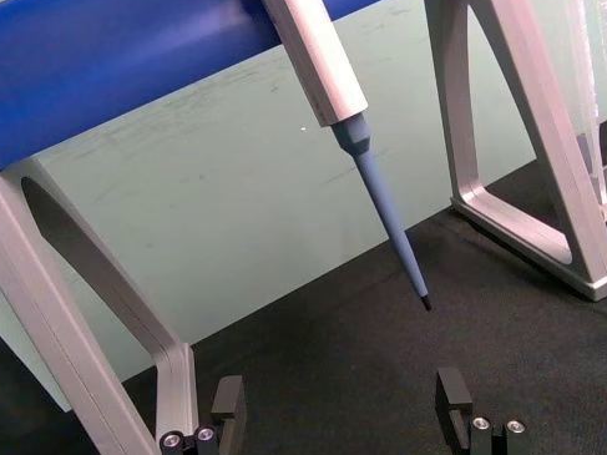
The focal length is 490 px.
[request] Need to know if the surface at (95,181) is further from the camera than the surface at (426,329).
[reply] Yes
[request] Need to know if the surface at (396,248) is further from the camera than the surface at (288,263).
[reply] No
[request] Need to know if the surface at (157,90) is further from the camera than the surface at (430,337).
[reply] No
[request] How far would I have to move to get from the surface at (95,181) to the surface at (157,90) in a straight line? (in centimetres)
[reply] 43.2 cm
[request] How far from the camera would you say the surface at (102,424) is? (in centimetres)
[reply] 25.7 cm
